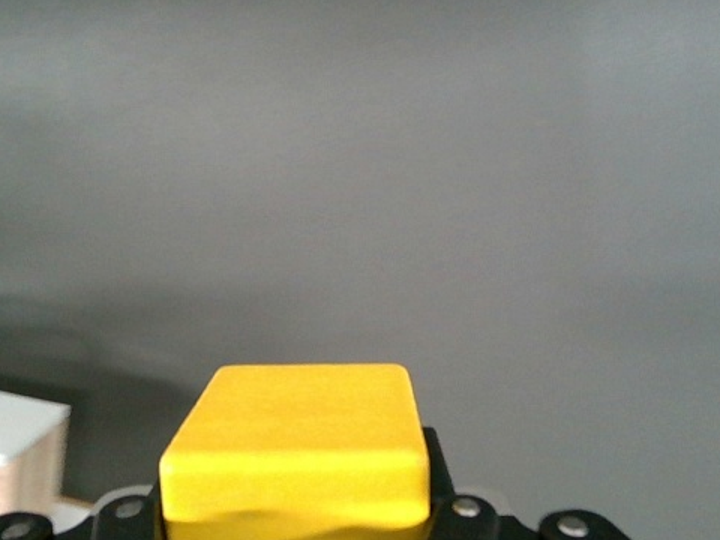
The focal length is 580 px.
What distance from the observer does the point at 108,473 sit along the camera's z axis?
1.893ft

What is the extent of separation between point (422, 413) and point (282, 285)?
0.178 m

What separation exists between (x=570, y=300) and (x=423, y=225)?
14.7 centimetres

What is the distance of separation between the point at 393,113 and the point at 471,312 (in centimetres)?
18.8

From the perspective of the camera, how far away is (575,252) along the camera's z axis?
508 mm

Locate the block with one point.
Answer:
[299,477]

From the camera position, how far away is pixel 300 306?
0.526 metres

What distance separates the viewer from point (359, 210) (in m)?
0.503

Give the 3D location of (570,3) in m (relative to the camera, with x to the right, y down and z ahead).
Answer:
(0.166, -0.210, 0.457)

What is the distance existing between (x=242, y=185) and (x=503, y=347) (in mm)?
274

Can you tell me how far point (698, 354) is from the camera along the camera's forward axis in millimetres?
530

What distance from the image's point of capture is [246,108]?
0.483 metres

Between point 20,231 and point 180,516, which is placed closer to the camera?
point 180,516

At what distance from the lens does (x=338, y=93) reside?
47.8 centimetres

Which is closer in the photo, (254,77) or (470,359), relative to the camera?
(254,77)

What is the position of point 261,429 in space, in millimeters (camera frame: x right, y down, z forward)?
(-19, 31, 113)

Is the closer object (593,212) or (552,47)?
(552,47)

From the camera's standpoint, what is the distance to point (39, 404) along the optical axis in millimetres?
452
